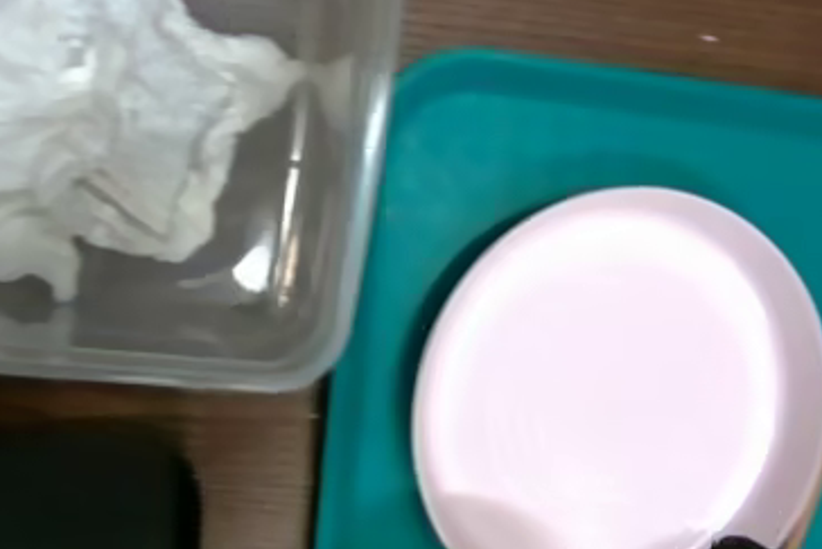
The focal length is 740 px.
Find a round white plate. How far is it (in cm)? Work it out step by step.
Pixel: (624, 416)
Edges: (448, 547), (791, 267)
Apparent size = √((791 − 448)² + (547 − 267)²) = 443 px
Actual size ≈ 19.0 cm
Distance = focal length × actual size ÷ apparent size = 740 × 19.0 ÷ 443 = 31.7 cm
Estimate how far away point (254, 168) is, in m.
0.28
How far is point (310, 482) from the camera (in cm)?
30.3
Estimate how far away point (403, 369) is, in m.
0.30
